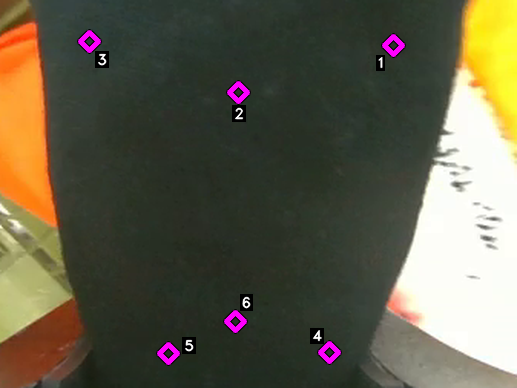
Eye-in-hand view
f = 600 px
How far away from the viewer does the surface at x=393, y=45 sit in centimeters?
8.1 cm.

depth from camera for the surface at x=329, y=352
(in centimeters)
8.2 cm.

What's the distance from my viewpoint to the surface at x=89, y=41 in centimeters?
8.1 cm.

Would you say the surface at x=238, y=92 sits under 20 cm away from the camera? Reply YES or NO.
YES.

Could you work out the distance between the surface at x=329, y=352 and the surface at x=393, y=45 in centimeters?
4.2 cm.

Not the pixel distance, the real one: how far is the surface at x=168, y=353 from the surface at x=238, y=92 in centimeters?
3.6 cm.

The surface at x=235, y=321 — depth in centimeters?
8.4 cm.

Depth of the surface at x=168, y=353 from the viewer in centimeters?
8.1 cm.

